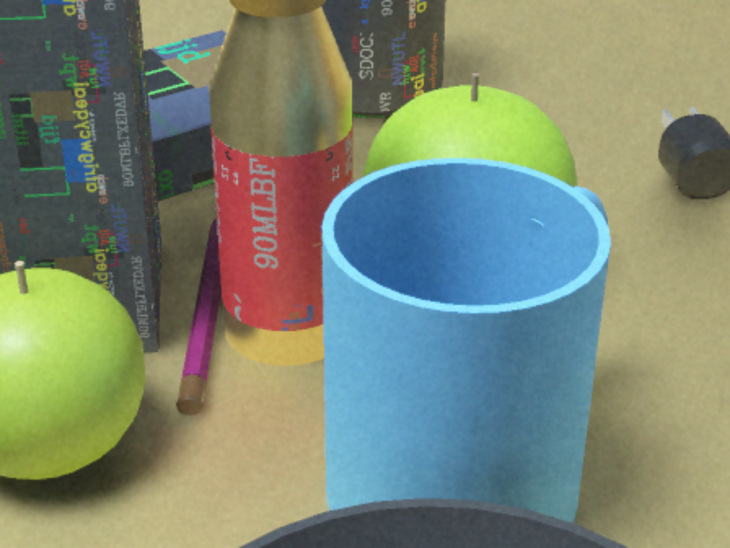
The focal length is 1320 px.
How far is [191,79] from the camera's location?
0.581m

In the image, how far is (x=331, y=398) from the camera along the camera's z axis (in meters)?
0.374

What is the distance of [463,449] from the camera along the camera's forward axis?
351 mm

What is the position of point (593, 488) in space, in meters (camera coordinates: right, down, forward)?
(0.071, 0.067, 0.411)

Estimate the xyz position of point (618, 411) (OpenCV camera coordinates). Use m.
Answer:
(0.085, 0.046, 0.442)

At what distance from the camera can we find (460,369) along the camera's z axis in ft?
1.102

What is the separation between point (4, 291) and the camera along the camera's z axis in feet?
1.289

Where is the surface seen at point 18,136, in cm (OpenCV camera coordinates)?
(-10.8, -4.3, 41.3)

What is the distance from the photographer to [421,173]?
388 millimetres

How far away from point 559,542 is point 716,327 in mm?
178

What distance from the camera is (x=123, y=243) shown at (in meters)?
0.439

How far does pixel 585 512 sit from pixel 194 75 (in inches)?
11.07

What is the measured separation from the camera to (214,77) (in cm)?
41.8

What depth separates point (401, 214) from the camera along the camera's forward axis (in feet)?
1.289
